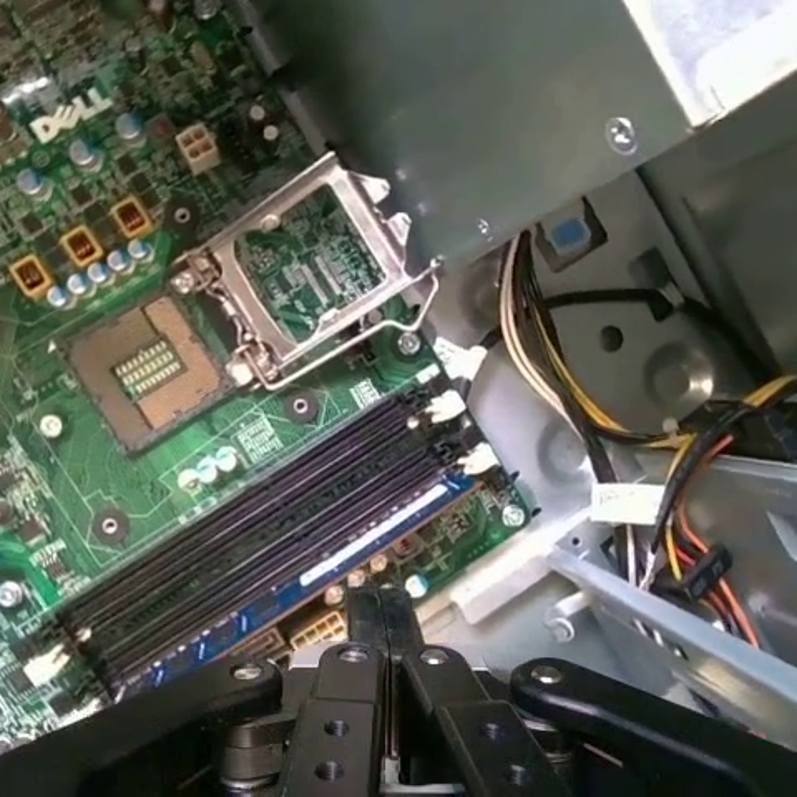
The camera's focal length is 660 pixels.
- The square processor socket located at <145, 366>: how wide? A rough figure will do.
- 4 cm
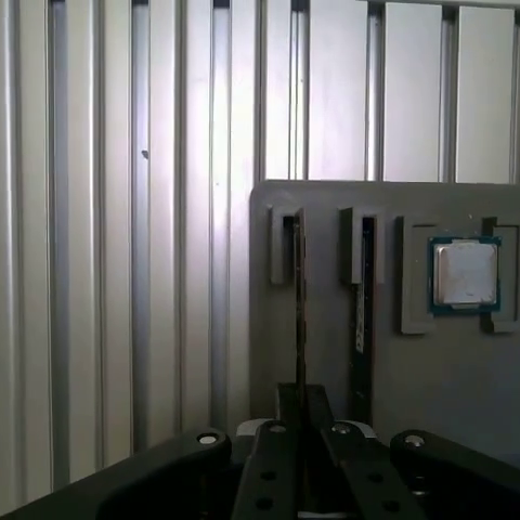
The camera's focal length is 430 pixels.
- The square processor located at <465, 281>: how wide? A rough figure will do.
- 3 cm
